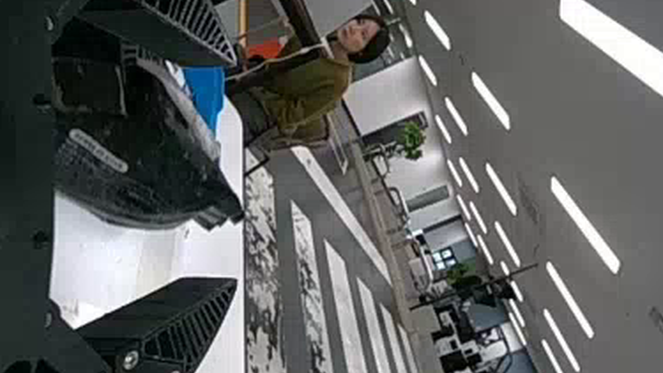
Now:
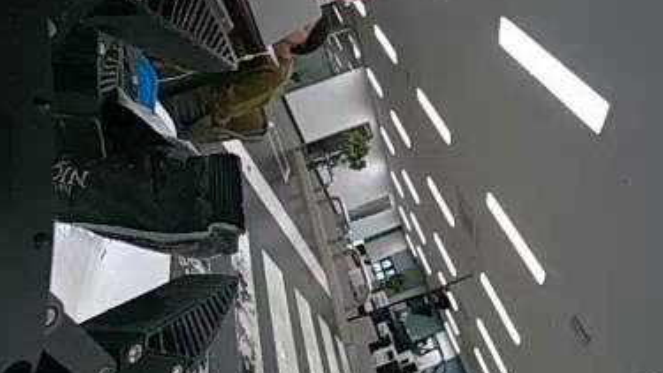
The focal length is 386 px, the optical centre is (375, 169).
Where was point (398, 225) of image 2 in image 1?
[457, 214]
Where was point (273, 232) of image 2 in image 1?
[334, 224]
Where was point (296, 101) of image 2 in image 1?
[350, 95]
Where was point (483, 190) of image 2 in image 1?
[547, 175]
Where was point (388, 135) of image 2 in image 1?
[443, 123]
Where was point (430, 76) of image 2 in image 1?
[486, 59]
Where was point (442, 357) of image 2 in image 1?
[508, 349]
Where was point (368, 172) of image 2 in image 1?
[425, 161]
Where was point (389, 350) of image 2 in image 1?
[453, 340]
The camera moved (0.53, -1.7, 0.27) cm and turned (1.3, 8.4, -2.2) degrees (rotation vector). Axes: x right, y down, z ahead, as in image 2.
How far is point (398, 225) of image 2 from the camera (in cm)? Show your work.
In image 1: (457, 214)
Lens distortion: small
Without the rotation = (457, 214) rotated by (-1.3, -8.4, 2.2) degrees = (397, 224)
Shift in x = 397 - 398 = -1 px, too small to triangulate
Estimated depth: about 804.6 cm
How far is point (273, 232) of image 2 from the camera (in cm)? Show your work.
In image 1: (334, 224)
Lens distortion: small
Without the rotation = (334, 224) rotated by (-1.3, -8.4, 2.2) degrees = (273, 232)
Shift in x = 273 - 273 = 0 px, too small to triangulate
Estimated depth: about 446.0 cm
